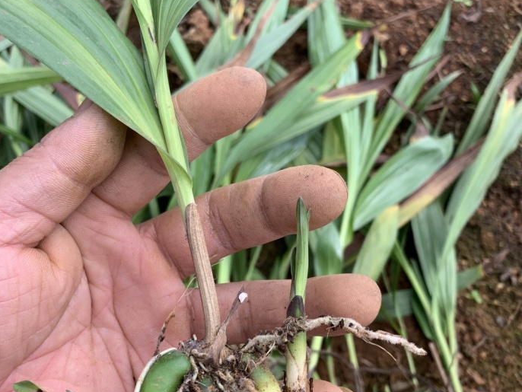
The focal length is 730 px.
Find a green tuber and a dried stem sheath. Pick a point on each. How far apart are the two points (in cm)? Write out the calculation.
Green tuber: pixel (161, 382), depth ≈ 22.9 cm
Dried stem sheath: pixel (205, 282), depth ≈ 24.3 cm
Gap across the image ≈ 3.3 cm
Depth gap = 24.3 - 22.9 = 1.4 cm
Distance = sqrt(gap across the image^2 + depth gap^2) = sqrt(3.3^2 + 1.4^2) = 3.6 cm
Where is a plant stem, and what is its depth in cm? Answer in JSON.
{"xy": [185, 196], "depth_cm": 24.8}
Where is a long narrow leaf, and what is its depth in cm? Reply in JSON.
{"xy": [298, 107], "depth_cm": 33.7}
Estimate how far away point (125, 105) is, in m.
0.239
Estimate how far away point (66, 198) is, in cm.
25.0
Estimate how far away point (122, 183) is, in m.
0.269
